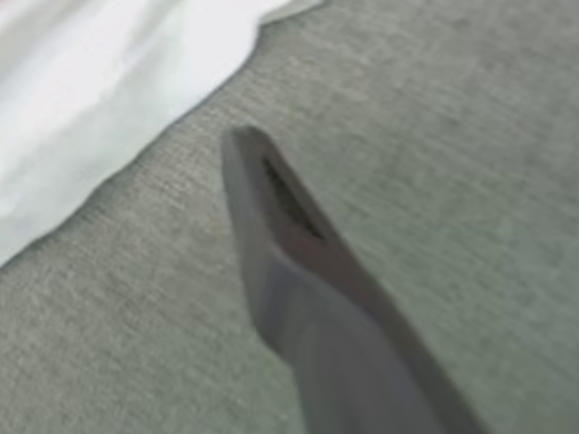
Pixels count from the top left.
1. Which has the larger depth value, the spot at 257,246 or the spot at 399,146?
spot at 399,146
2. As seen in the photo, which lies farther from the camera: the spot at 37,183 or the spot at 408,371?
spot at 37,183
3. For this image, determine the depth of the spot at 368,180. Report lengths in centimetres. Leave out the unit.
13.7
4. Does the camera see the spot at 419,399 at a greater distance than the spot at 533,238? Return a boolean.
false
5. Please estimate how far the spot at 257,246 lies from the spot at 408,371. Report lengths in centimetres. Leave out the unit.
2.4
